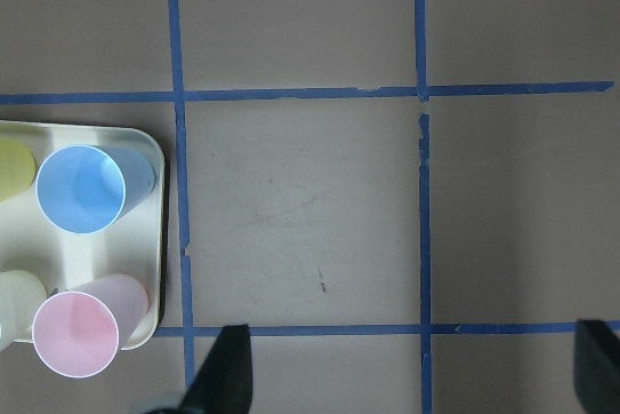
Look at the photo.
**Should the TCP slide left or right to align with the pale blue cup at pixel [89, 186]?**
Left

**how far forward along the gripper's axis is the pale blue cup at pixel [89, 186] relative to the finger tips
Report lengths in m.**
~0.34 meters

